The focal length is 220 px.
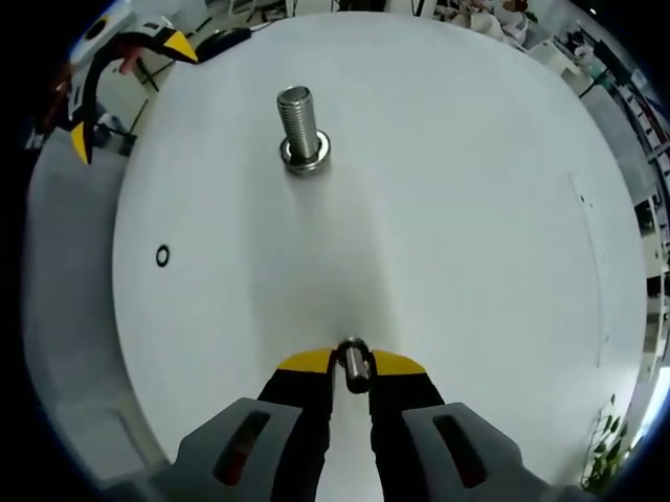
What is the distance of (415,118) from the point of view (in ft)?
0.557

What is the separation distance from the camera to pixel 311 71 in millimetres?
184

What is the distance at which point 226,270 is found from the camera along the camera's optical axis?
5.58 inches

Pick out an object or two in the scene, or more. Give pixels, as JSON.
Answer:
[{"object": "small upright steel bolt", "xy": [355, 367]}]

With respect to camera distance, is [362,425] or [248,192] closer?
[362,425]

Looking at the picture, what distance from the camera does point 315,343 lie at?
0.133m

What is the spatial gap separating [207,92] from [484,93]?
354 millimetres

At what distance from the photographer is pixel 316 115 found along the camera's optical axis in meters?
0.168

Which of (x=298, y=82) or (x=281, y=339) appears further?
(x=298, y=82)

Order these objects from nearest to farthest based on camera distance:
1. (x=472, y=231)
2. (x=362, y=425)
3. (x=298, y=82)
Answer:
(x=362, y=425)
(x=472, y=231)
(x=298, y=82)

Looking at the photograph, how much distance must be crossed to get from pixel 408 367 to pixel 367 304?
0.057 metres

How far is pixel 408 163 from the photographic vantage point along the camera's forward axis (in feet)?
0.522

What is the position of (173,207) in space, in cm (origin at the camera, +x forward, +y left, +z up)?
(15.1, 15.0, 4.3)

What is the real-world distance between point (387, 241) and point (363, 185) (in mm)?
44

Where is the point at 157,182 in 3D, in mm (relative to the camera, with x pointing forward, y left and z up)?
(157, 187, 74)

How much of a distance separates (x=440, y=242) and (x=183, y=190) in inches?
8.47

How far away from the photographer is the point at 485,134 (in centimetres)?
17.0

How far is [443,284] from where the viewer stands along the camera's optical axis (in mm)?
141
